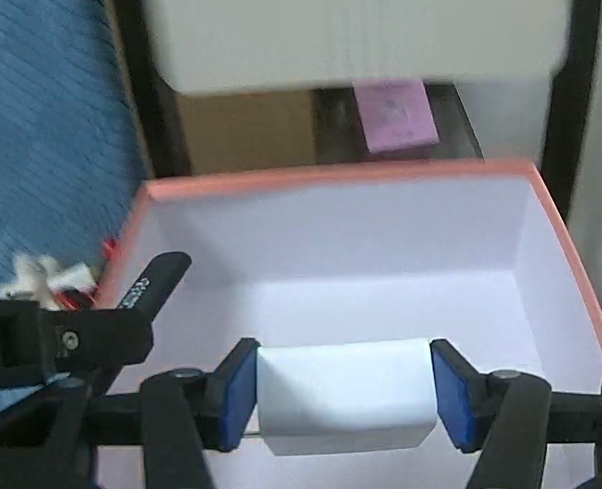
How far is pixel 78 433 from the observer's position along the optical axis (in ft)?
0.236

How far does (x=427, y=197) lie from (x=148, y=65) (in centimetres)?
23.3

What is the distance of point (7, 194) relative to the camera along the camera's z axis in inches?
18.53

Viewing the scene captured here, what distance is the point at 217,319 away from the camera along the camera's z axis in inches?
15.66

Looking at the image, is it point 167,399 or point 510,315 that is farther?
point 510,315

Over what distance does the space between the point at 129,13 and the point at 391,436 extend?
33.1cm

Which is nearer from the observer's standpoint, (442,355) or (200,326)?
(442,355)

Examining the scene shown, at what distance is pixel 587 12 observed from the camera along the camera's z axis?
0.282m

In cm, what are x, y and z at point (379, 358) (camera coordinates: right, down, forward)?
(2.0, 2.9, 12.5)

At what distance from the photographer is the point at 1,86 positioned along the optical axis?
0.381 meters

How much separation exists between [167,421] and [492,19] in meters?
0.341

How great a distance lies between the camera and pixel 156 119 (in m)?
0.383

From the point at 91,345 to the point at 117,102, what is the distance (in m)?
0.273

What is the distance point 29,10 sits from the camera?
1.080ft

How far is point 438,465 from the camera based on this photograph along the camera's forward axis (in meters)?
0.284

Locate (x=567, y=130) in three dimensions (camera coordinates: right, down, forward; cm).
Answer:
(19.9, -8.4, 33.5)

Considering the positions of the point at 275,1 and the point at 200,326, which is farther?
the point at 200,326
